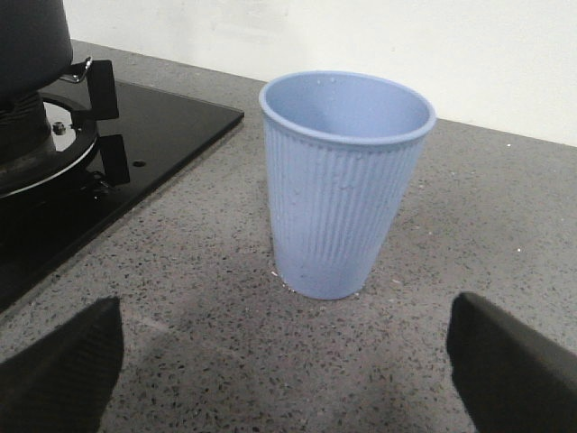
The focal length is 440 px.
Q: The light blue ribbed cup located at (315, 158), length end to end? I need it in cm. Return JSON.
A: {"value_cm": 11.7}
